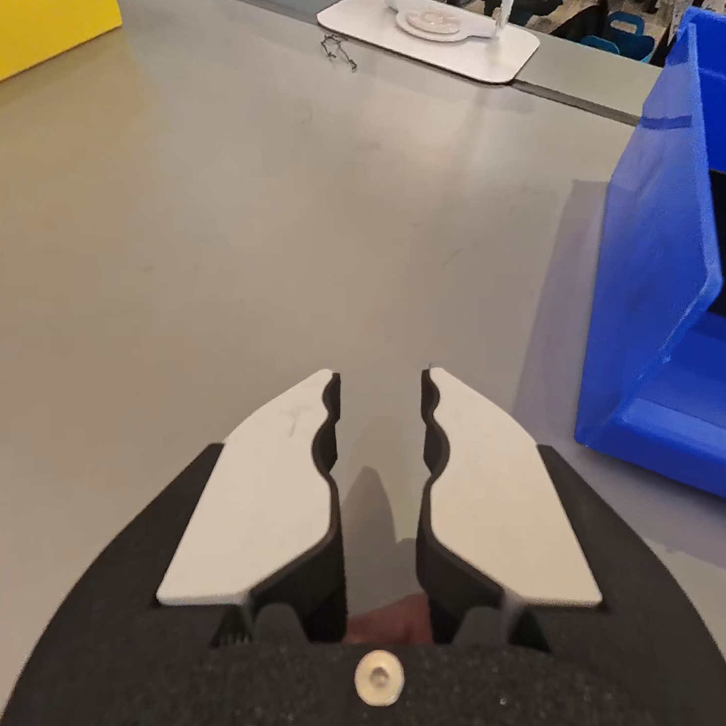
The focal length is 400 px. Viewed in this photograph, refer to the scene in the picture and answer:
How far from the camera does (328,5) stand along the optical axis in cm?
51.5

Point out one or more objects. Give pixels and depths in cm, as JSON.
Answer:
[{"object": "yellow bin", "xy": [4, 8], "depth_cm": 33.1}, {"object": "grey bench", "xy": [228, 218], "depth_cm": 27.6}, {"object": "blue bin", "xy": [648, 289], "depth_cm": 15.7}]

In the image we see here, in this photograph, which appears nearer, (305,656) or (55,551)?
(305,656)

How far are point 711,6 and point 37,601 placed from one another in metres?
2.561

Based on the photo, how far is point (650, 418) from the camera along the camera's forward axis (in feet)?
0.479

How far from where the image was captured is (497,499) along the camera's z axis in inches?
2.95

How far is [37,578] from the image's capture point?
0.477 feet

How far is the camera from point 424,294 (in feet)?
0.810

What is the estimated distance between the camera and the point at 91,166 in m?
0.296

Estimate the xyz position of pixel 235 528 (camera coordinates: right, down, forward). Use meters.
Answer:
(-0.023, 0.031, 0.071)

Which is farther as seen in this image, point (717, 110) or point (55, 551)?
point (717, 110)

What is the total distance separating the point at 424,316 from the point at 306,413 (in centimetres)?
14.8

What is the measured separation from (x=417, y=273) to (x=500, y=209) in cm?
10.1

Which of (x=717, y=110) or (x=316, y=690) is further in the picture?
(x=717, y=110)

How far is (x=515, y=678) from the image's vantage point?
0.044 metres

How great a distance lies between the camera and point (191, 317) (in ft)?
0.734

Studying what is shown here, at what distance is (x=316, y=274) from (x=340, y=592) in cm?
17.7

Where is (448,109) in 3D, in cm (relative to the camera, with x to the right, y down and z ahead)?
(8.2, -23.1, 39.0)
